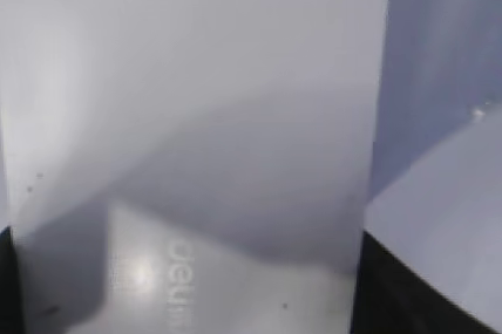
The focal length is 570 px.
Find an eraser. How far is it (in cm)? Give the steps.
Location: (185, 114)
Endpoints: (5, 160), (371, 160)
Size in the image = 371 - 5 = 366 px
True size ≈ 6.0 cm
Depth = focal length × true size / size in the image = 570 × 6.0 / 366 = 9.3 cm
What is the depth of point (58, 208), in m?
0.10
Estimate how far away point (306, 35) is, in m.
0.09
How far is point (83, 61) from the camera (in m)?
0.09
